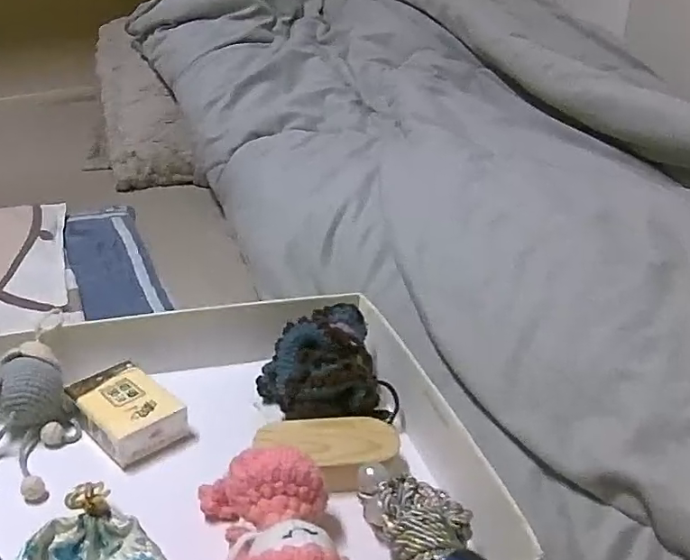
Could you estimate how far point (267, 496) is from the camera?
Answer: 12.9 inches
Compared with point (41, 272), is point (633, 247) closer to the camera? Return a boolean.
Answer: true
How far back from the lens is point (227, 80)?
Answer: 32.0 inches
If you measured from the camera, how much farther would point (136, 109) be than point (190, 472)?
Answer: 20.6 inches
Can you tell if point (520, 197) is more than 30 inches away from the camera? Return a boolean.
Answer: false
